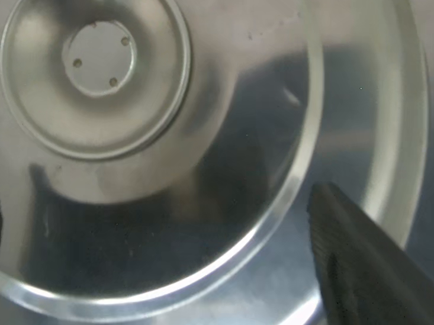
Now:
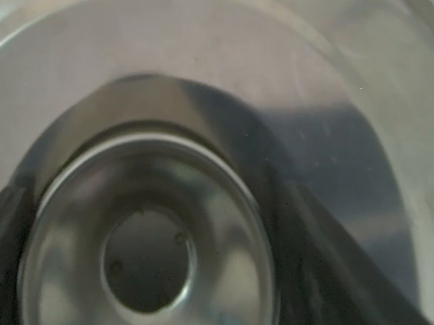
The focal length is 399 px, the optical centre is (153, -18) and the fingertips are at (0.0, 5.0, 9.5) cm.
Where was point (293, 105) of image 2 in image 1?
out of view
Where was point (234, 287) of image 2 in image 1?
[162, 63]
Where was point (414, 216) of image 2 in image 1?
[303, 10]
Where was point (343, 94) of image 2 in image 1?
out of view
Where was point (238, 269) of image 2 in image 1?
[164, 50]
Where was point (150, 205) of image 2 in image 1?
[100, 19]
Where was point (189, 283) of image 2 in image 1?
[131, 68]
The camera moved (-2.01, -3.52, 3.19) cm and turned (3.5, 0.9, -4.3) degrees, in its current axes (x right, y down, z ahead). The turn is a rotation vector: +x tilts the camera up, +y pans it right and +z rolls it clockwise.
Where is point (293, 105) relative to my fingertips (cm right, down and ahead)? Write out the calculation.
Same point in image 1: out of view, so can't triangulate
Estimated depth ≈ 10.9 cm
Right of the camera ≈ 3.8 cm
Down from the camera ≈ 3.2 cm
From the fingertips = (right, down, depth) − fingertips = (3.8, 3.2, 10.9) − (0.0, 5.0, 9.5) = (3.8, -1.8, 1.4) cm
Would the fingertips close on that exact spot? no
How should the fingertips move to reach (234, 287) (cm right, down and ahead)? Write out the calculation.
Same point in image 1: (162, 63)
Lens distortion: small
Without the rotation = (162, 63) rotated by (-3.5, -0.9, 4.3) degrees = (149, 89)
Shift in y = 89 − 287 = -198 px
Pixels from centre = 89 − (-18) = 107 px
Depth = (focal length × move down − pixels from centre × move ahead) / shift = (399 × (-3.52) − 107 × 3.19) / (-198) = (-1404.48 − 341.33) / (-198) = -1745.81 / (-198) = 8.8 cm
Right of the camera ≈ 1.8 cm
Down from the camera ≈ 6.3 cm
From the fingertips = (right, down, depth) − fingertips = (1.8, 6.3, 8.8) − (0.0, 5.0, 9.5) = (1.8, 1.3, -0.7) cm
Would the fingertips close on that exact spot? yes
